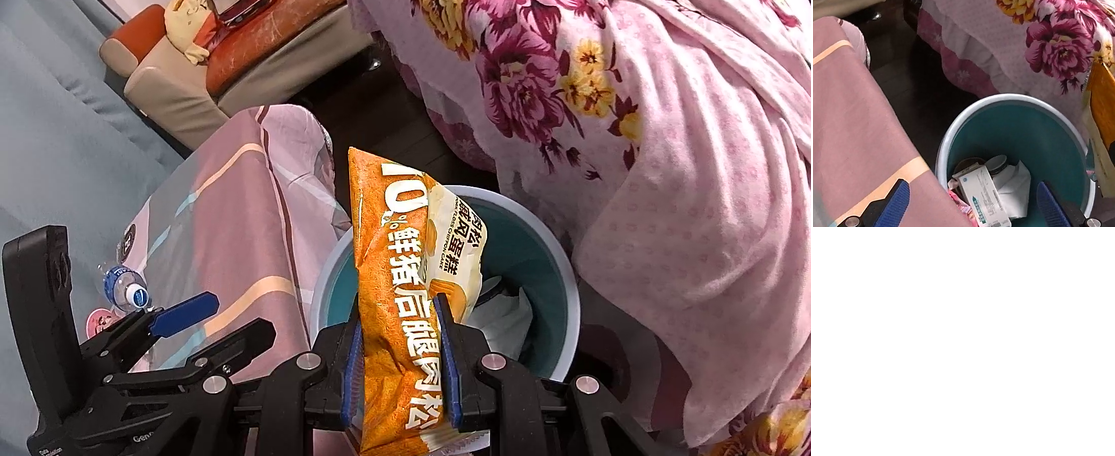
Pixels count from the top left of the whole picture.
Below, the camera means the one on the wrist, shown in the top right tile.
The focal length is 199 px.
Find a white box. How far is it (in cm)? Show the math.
Pixel: (985, 200)
Edge pixels: (971, 207), (998, 193)
Apparent size = √((998 - 971)² + (207 - 193)²) = 30 px
Real size ≈ 5.8 cm
Distance from the camera = focal length · real size / apparent size = 199 · 5.8 / 30 = 38.5 cm
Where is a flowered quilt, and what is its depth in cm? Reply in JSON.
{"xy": [1058, 34], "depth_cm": 26.6}
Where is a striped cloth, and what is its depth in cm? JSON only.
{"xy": [815, 131], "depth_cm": 15.7}
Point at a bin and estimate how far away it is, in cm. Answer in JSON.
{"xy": [945, 148], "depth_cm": 22.9}
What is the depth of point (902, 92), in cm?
81.0
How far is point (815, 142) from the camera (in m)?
0.15
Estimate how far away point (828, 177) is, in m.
0.14
